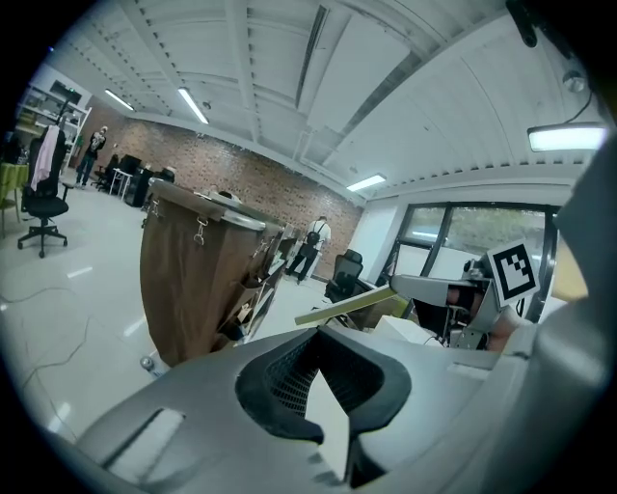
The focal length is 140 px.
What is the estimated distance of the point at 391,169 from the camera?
94.69 inches

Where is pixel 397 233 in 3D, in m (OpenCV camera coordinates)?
(1.892, -0.310, 2.909)

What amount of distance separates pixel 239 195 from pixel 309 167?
192.8 cm

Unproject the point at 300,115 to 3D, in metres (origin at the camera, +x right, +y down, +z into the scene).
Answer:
(-0.188, -2.288, 1.986)

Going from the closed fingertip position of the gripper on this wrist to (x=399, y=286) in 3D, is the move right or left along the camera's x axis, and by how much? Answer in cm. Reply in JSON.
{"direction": "right", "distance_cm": 11.4}

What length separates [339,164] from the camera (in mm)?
3009

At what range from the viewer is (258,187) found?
337.9 cm

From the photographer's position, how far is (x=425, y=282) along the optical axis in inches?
5.89

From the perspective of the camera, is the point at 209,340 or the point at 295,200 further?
the point at 295,200

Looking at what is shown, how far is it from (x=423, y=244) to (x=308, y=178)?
3.027m

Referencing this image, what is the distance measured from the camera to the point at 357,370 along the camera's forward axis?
0.062 metres

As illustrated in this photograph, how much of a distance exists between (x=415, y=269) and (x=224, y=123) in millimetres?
5352

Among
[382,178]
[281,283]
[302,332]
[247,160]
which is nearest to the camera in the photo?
[302,332]

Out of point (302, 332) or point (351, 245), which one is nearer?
point (302, 332)

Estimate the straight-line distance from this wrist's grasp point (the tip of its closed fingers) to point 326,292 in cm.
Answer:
202.8

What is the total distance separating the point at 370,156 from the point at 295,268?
271.9 cm

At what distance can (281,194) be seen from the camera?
350.4 cm

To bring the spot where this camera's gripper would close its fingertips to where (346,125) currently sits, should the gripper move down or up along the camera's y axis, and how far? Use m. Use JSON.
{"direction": "up", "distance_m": 1.883}

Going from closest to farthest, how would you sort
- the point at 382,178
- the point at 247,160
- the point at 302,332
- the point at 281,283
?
the point at 302,332, the point at 382,178, the point at 281,283, the point at 247,160

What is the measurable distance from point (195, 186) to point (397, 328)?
498.2 centimetres

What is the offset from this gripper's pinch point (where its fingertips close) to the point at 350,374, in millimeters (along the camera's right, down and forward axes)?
(14, 19, -44)

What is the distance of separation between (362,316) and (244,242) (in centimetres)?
215.6

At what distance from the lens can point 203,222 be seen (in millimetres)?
257

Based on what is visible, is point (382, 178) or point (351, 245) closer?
point (382, 178)

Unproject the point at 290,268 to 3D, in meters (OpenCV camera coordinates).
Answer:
(-0.447, 0.448, 3.118)

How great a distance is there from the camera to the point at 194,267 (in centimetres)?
29.7

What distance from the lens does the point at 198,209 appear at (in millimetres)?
251
